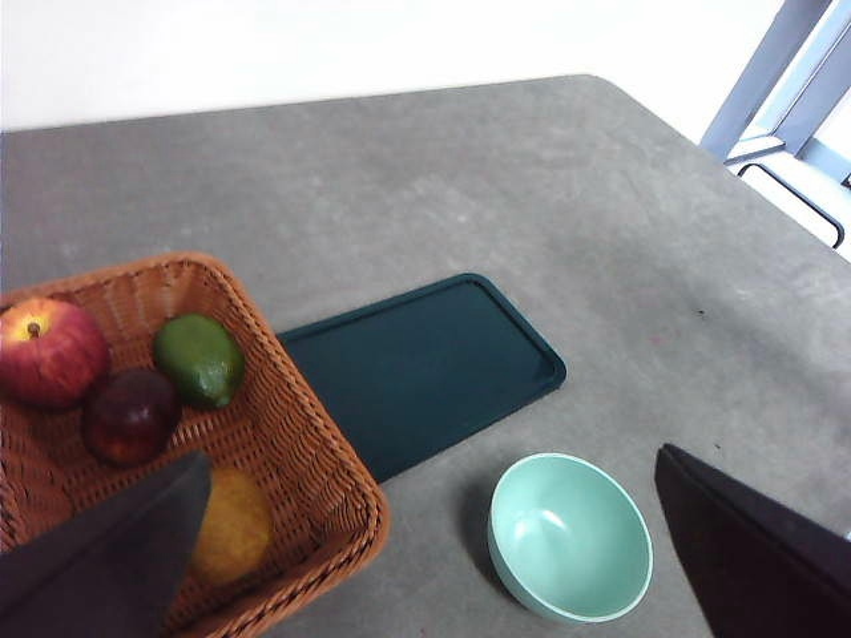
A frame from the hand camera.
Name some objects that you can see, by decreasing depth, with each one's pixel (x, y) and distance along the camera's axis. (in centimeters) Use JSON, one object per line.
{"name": "dark green tray", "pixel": [407, 378], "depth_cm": 54.3}
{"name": "mint green bowl", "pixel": [567, 541], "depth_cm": 47.7}
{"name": "green avocado", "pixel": [205, 364], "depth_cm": 43.3}
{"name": "brown wicker basket", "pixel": [330, 515], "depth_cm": 41.4}
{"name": "red apple", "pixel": [52, 351], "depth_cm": 39.2}
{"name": "dark purple fruit", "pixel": [130, 419], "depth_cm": 38.7}

